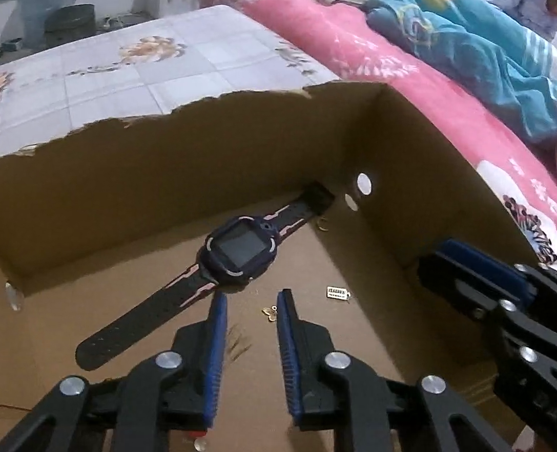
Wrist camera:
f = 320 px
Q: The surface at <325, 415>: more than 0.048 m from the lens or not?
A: Yep.
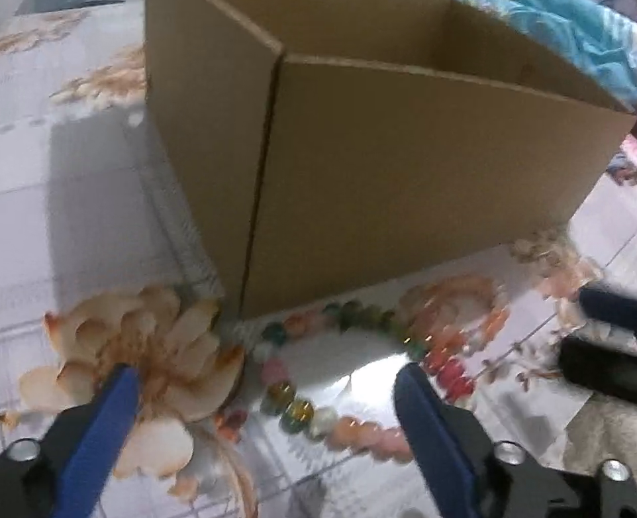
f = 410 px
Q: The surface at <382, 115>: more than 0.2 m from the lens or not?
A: Nope.
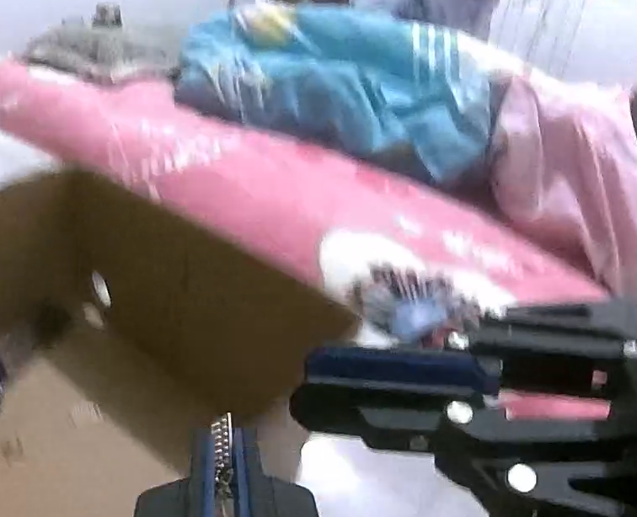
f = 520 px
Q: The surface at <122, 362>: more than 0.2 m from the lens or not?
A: Yep.
